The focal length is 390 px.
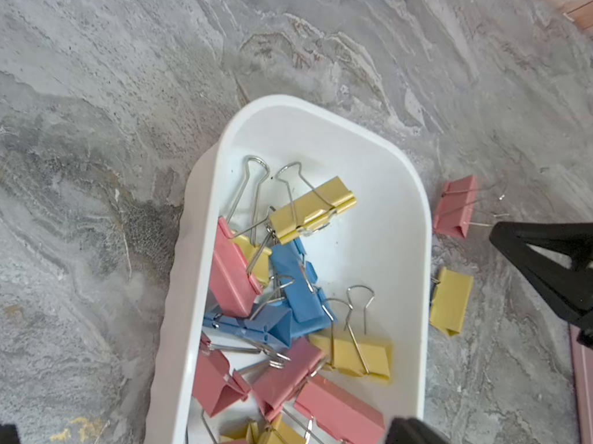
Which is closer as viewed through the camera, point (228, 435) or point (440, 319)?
point (228, 435)

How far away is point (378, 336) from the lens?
0.284 metres

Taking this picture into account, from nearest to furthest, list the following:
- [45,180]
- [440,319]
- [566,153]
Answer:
[45,180] → [440,319] → [566,153]

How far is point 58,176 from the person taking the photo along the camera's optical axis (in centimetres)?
18.9

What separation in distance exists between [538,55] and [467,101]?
0.174 m

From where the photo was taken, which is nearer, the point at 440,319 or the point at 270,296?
the point at 270,296

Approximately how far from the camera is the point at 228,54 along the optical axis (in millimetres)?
267

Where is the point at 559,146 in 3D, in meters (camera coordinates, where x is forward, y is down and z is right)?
(0.567, -0.087, 0.307)

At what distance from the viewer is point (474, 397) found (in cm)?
41.1

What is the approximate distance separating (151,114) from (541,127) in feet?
1.592

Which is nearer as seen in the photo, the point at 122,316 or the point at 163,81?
the point at 122,316

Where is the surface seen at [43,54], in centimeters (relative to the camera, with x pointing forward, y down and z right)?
(18.8, -8.7, -13.9)

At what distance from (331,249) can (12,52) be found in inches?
9.55

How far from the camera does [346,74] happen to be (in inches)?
13.35

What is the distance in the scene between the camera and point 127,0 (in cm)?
22.2

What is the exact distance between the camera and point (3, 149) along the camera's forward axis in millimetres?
172

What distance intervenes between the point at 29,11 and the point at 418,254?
27.1cm

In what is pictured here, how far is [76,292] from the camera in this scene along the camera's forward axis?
191mm

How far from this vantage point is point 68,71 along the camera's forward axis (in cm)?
19.6

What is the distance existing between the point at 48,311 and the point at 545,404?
1.661 ft

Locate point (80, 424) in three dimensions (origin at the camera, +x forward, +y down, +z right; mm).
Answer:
(188, 101, -114)

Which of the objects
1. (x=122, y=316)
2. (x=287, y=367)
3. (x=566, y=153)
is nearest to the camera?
(x=122, y=316)

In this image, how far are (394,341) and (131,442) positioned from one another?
0.567 ft
